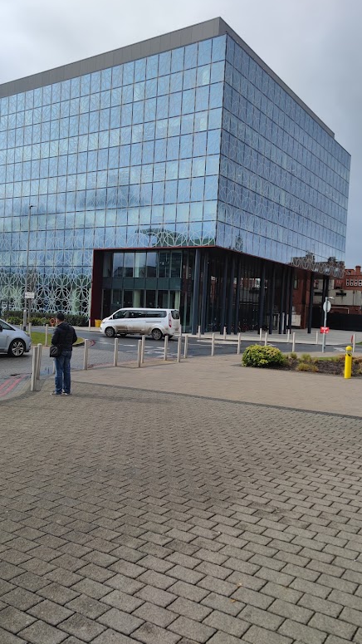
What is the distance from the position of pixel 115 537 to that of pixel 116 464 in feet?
6.72

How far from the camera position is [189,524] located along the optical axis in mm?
4497

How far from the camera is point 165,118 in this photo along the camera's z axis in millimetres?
44511

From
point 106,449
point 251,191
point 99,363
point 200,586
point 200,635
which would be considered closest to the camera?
point 200,635

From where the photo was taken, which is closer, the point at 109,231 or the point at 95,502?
the point at 95,502

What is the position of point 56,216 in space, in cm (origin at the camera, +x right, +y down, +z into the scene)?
(-1193, -1014, 5225)

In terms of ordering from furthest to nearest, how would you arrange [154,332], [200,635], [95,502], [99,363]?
[154,332]
[99,363]
[95,502]
[200,635]

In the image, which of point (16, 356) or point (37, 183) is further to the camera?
point (37, 183)

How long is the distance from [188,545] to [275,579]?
748 mm

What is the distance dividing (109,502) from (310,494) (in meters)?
2.00

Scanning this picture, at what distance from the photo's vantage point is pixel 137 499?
5.05 meters

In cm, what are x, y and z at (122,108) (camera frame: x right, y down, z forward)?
(-513, -1872, 4756)

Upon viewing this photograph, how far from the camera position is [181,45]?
43.5m

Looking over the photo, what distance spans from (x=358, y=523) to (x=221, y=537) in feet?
4.18

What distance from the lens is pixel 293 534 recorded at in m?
4.38

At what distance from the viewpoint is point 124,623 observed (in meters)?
3.04

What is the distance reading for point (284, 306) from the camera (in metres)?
58.7

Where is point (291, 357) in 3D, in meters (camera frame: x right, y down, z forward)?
(4.03, 1.30, 19.74)

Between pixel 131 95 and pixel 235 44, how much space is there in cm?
994

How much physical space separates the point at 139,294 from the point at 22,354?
1137 inches

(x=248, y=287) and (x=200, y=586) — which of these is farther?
(x=248, y=287)

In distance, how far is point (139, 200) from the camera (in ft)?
152

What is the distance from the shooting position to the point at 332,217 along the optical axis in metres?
65.4
